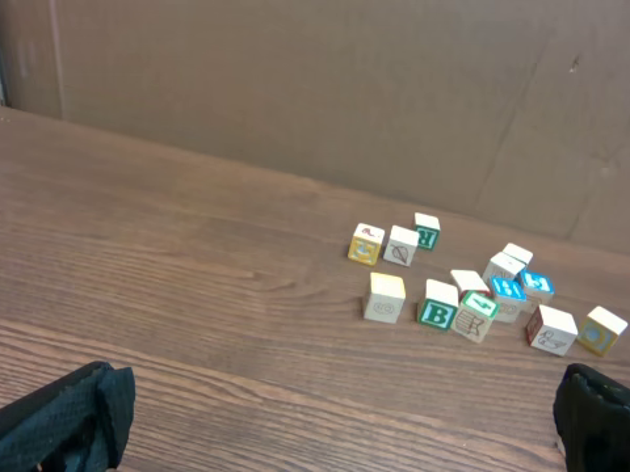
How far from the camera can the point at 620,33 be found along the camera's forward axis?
1.598ft

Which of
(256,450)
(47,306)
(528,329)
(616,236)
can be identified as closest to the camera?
(256,450)

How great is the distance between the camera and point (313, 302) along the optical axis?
386mm

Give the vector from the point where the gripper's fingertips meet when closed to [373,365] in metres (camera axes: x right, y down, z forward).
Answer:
(0.044, 0.068, 0.239)

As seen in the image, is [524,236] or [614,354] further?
[524,236]

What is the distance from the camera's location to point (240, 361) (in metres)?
0.313

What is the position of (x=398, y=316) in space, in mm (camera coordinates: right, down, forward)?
(74, 72, 376)

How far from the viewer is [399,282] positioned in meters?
0.383

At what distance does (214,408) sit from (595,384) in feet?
0.810

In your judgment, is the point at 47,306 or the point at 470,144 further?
the point at 470,144

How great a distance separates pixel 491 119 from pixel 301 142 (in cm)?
26.6

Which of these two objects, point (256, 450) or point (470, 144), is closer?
point (256, 450)

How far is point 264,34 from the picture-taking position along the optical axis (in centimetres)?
57.0

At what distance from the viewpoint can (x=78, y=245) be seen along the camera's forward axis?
1.291ft

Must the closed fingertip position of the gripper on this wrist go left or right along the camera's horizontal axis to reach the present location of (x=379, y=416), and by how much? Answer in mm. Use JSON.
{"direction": "right", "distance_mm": 43}

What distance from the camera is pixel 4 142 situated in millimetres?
544

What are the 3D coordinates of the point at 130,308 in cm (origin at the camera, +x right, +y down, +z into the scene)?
(-14.4, 5.7, 33.7)

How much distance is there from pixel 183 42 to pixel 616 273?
67.1cm

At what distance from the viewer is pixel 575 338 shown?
0.409 metres

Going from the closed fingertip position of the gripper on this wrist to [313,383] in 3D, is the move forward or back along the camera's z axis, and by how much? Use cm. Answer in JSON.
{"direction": "forward", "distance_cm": 21.2}

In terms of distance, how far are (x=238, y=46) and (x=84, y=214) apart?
307mm

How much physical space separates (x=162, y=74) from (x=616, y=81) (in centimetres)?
60.9

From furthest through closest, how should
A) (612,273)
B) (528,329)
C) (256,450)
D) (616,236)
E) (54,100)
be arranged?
(54,100)
(616,236)
(612,273)
(528,329)
(256,450)

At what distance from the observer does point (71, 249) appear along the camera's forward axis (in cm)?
38.6

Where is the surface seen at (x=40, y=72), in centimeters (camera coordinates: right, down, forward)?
(-43.0, -25.5, 67.5)

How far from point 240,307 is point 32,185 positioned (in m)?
0.289

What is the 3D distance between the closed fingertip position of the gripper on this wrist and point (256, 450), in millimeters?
192
